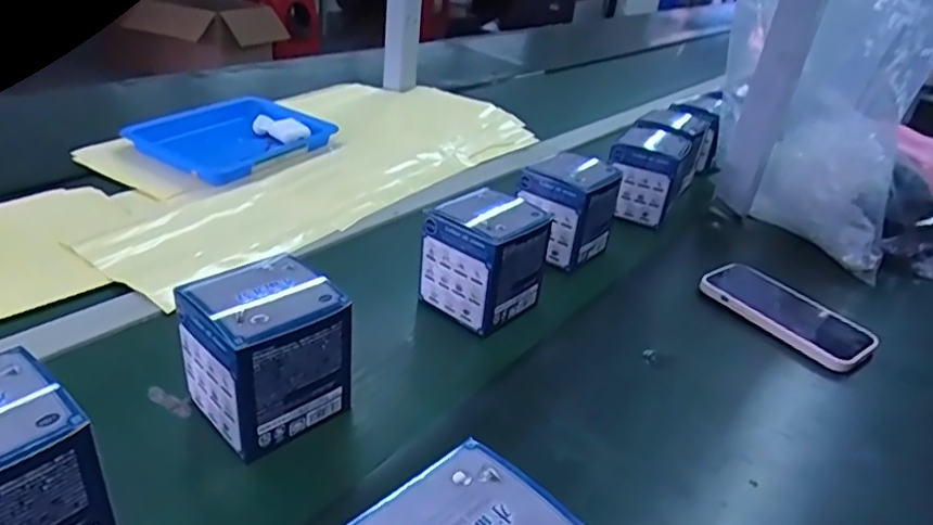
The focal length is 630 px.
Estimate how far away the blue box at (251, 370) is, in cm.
41.6
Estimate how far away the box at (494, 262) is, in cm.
55.1
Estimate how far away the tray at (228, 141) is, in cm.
80.5
